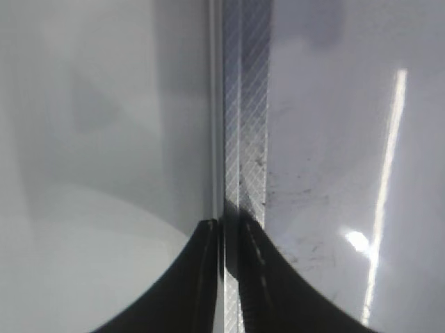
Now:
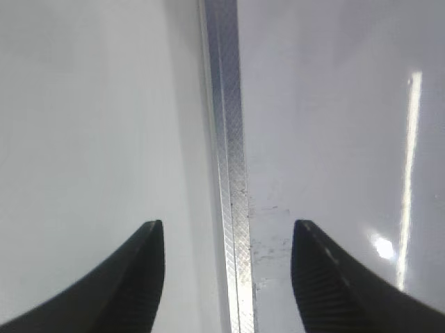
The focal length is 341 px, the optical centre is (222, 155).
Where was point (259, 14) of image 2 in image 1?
out of view
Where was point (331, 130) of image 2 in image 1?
[408, 66]
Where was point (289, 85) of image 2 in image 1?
out of view
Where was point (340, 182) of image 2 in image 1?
[407, 156]
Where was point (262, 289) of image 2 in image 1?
hidden
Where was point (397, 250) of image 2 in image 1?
out of view
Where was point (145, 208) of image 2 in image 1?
[88, 182]
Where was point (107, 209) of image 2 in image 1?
[14, 181]
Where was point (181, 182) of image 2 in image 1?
[155, 139]
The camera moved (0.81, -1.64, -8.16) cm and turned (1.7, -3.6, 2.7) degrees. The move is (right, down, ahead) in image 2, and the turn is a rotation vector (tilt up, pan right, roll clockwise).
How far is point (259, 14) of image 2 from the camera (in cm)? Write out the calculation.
Same point in image 1: out of view, so can't triangulate
Estimated depth ≈ 17.0 cm
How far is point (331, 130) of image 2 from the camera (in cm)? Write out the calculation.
Same point in image 1: (408, 66)
Lens distortion: small
With the camera's turn undone = (408, 66) rotated by (-1.7, 3.6, -2.7) degrees = (431, 64)
Disparity in x = 431 - 331 = 100 px
Pixels from centre = 431 - 222 = 209 px
Depth = (focal length · move right - pixels from centre · move ahead) / disparity = (341 · 0.81 - 209 · (-8.16)) / 100 = (276.21 - (-1705.44)) / 100 = 1981.65 / 100 = 19.8 cm
